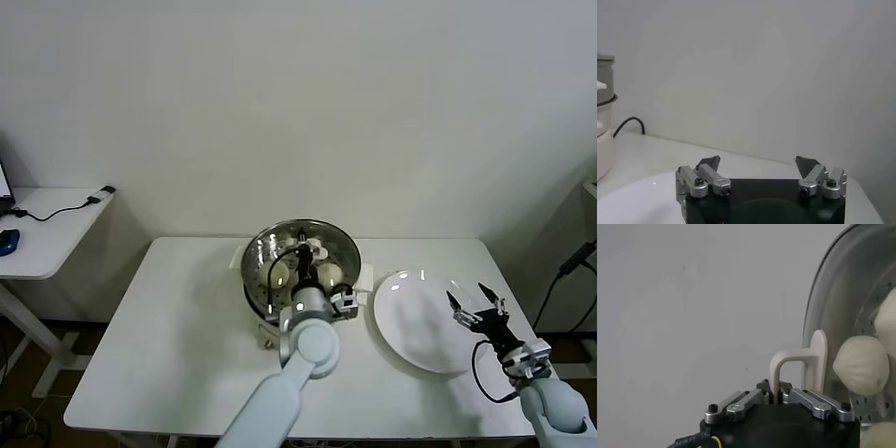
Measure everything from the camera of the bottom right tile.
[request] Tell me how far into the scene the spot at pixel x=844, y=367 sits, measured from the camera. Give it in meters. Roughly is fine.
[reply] 0.24m.
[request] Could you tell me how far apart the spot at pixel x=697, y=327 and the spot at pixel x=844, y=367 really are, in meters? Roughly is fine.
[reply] 0.32m.
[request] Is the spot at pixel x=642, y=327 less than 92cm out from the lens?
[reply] Yes.
